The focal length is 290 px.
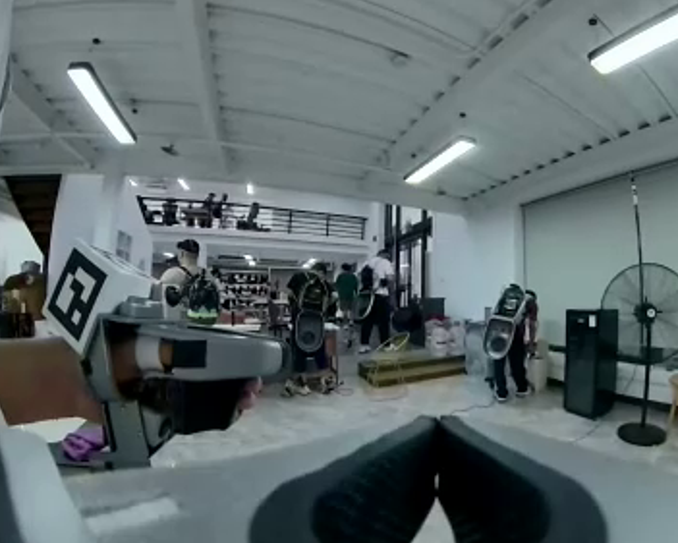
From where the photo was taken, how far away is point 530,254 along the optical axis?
11.748ft

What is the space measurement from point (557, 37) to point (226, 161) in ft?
11.812

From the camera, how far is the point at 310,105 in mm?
2618

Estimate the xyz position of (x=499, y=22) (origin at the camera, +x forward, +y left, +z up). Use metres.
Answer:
(1.315, -0.879, 1.629)

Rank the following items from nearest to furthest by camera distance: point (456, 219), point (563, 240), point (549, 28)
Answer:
point (549, 28) → point (563, 240) → point (456, 219)

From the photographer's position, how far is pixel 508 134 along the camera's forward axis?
8.348ft

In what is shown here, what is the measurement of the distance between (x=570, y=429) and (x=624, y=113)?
3068 millimetres

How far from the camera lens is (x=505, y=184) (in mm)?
3806

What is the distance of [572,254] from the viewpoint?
2.869 meters

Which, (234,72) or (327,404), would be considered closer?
(234,72)

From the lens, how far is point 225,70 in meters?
2.180

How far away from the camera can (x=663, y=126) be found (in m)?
1.484

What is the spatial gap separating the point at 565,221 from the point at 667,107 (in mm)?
1921

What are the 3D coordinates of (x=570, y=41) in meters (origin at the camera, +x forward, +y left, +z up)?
(1.218, -1.407, 1.615)

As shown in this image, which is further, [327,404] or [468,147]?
[327,404]

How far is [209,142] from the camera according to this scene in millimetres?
2998

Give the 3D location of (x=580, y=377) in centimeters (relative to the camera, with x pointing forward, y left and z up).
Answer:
(197.7, -216.6, -104.2)

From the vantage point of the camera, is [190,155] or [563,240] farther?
[190,155]

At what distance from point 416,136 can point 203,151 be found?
2.579m

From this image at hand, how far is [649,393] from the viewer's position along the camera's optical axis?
1.644 metres

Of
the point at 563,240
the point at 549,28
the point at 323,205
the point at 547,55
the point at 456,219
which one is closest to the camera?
the point at 549,28

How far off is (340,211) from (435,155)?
19.183 feet

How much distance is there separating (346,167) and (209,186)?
603.2 centimetres
